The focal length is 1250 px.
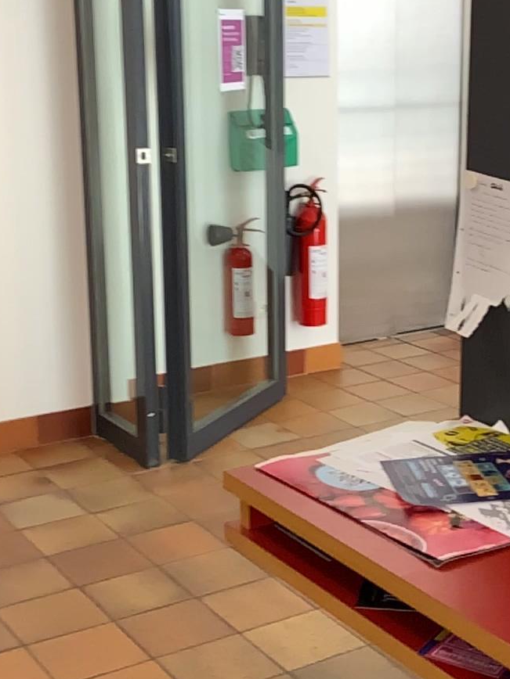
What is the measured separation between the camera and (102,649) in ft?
10.9

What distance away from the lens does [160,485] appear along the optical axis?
452 centimetres

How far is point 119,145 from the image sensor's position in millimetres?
4751

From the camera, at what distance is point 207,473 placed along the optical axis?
461 cm

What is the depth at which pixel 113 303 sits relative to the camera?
4.98 m

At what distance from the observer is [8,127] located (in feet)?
15.3

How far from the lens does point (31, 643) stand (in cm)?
338

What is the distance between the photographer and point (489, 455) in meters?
2.05

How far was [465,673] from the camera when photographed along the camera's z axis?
1.54 metres
